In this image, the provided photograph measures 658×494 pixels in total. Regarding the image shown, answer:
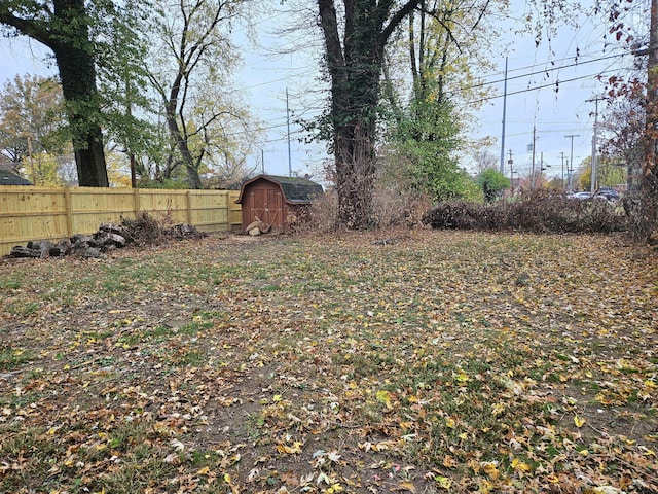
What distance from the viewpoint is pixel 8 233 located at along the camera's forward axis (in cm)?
841

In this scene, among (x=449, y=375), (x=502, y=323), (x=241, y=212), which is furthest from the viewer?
(x=241, y=212)

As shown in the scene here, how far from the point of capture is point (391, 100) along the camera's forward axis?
42.8ft

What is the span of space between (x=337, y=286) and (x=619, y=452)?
4024 mm

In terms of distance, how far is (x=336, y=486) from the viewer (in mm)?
1830

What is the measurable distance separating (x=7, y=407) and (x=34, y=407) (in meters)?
0.19

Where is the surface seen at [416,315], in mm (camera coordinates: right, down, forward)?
(1059, 824, 4281)

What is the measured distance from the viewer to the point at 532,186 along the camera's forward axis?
11859 mm

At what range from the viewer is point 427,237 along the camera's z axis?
34.9ft

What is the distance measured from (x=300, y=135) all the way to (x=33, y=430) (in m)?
11.4

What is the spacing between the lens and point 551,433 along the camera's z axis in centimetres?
212

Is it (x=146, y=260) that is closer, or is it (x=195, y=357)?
(x=195, y=357)

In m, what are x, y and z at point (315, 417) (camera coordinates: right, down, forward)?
(-0.09, 1.15, 2.41)

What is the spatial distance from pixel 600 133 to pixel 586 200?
356cm

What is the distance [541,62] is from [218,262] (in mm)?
7506

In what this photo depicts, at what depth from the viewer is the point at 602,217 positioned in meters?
10.4

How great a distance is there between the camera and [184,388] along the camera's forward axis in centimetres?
283

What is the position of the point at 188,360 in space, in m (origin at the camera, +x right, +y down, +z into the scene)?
(-1.30, 1.05, 3.29)

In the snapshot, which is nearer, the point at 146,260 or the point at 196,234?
the point at 146,260

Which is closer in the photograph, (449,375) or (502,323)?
(449,375)

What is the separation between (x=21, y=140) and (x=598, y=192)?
36053mm

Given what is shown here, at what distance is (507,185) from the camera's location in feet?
68.8

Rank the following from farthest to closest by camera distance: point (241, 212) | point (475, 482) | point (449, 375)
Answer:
point (241, 212), point (449, 375), point (475, 482)
